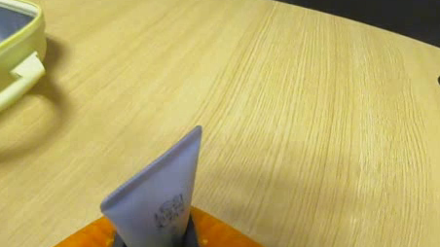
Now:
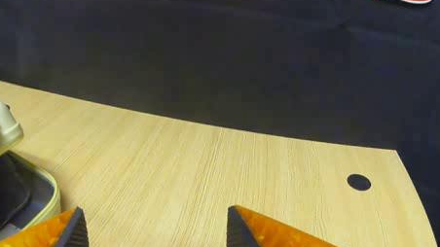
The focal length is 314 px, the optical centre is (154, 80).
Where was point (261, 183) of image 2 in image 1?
[330, 62]
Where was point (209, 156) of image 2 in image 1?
[260, 26]
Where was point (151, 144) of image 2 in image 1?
[186, 10]
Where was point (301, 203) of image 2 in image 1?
[381, 94]
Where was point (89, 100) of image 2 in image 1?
out of view
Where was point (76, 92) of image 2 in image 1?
out of view
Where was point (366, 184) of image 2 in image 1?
out of view
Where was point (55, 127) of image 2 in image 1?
out of view
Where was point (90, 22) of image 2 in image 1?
out of view
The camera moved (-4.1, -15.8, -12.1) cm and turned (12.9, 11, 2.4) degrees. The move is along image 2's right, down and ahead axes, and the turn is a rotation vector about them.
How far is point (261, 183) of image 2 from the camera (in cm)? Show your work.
Match in image 1: (330, 62)
Lens distortion: too large to triangulate
Estimated depth ≈ 51.0 cm
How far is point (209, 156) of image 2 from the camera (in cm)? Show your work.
Match in image 1: (260, 26)
Lens distortion: too large to triangulate
Estimated depth ≈ 58.5 cm
